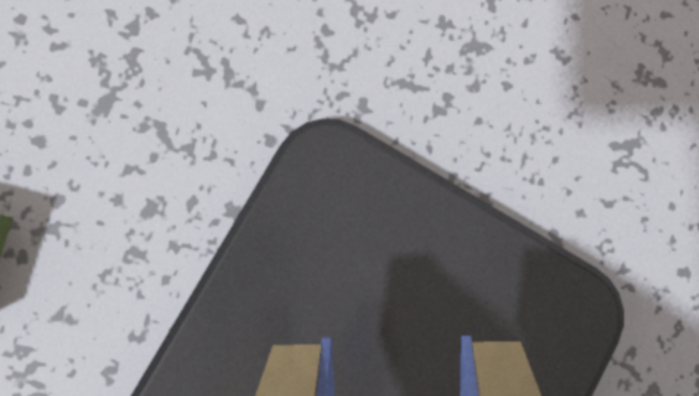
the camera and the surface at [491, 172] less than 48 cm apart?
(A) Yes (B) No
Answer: A
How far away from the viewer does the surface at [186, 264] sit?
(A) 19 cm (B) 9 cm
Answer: A
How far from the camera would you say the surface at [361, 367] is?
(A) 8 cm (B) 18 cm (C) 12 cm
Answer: B
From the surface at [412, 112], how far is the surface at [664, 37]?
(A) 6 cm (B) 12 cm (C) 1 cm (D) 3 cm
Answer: A
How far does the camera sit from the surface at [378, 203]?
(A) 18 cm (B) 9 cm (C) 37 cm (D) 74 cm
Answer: A
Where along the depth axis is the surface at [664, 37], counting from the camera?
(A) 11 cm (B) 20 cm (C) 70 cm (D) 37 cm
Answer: B
